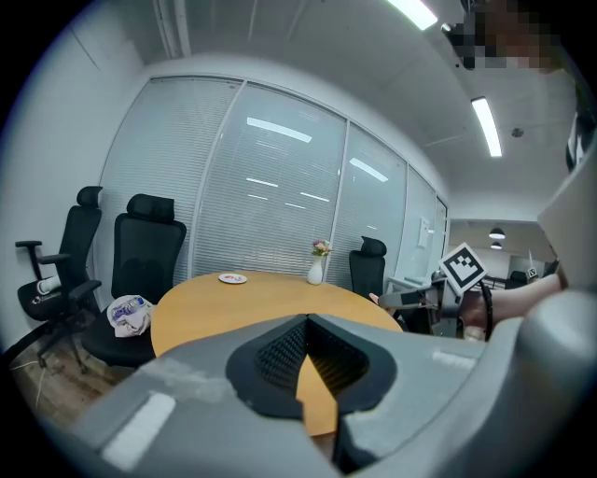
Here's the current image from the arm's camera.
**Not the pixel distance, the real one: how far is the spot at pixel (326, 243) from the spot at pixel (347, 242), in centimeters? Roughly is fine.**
My estimate is 45 cm.

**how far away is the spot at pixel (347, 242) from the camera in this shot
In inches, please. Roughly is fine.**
Approximately 50 in.

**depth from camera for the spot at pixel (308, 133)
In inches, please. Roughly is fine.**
That's 42 in.

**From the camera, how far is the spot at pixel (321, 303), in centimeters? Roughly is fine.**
Looks like 64 cm.

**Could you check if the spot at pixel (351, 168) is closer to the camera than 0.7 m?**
No

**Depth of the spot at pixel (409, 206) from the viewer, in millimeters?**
Around 1568 mm.

